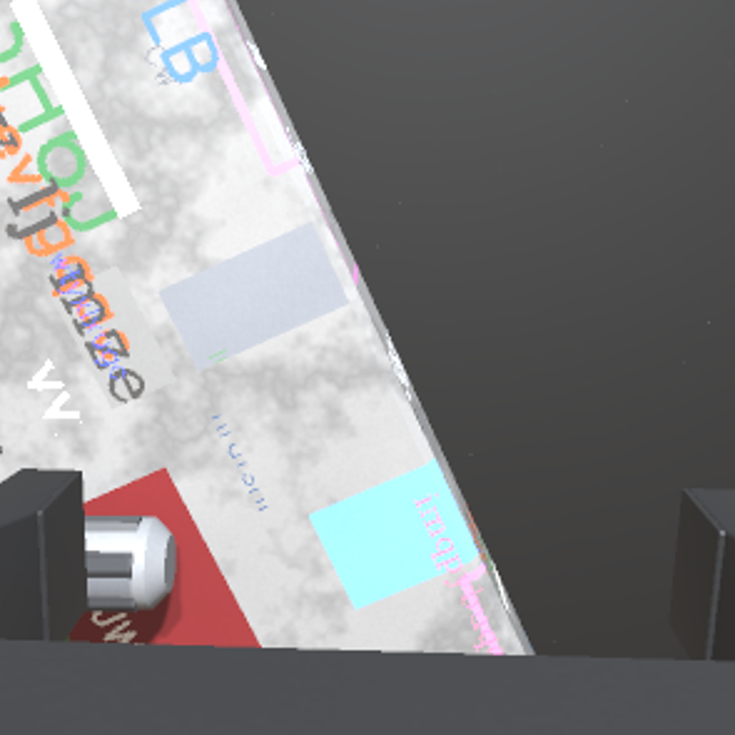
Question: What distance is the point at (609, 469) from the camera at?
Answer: That's 101.5 cm.

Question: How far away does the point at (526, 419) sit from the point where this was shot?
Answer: The camera is 100.2 cm from the point at (526, 419).

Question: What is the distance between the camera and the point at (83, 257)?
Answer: Roughly 17.6 cm.

